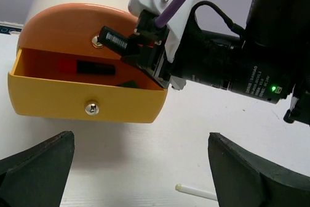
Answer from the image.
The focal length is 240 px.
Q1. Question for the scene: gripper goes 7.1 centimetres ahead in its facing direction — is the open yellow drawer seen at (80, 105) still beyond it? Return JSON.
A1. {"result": true}

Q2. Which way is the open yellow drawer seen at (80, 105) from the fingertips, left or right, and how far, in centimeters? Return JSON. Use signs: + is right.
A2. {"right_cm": -9.6}

